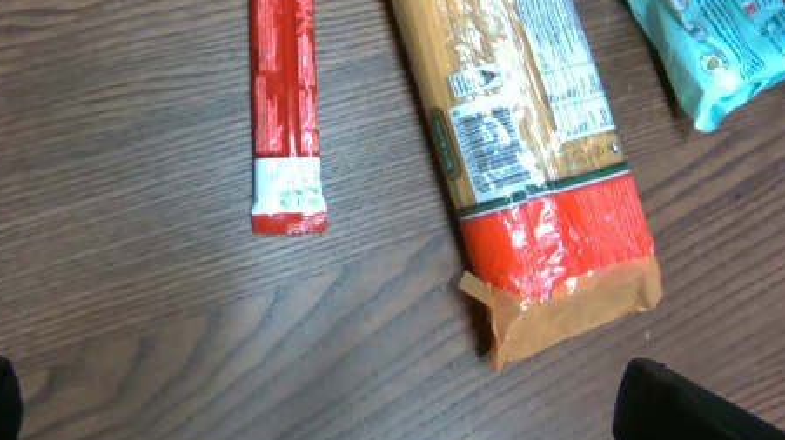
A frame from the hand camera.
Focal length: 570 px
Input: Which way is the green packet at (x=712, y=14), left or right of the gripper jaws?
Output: Right.
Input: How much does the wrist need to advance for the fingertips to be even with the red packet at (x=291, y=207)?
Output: 15.0 centimeters.
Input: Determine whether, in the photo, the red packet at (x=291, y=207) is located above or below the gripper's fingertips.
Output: Above.
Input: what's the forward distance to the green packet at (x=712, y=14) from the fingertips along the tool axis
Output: 21.0 centimeters.
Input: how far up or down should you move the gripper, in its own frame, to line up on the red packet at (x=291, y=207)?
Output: Down by 4.5 centimeters.
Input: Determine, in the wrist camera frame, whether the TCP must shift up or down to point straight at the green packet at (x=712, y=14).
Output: Up.
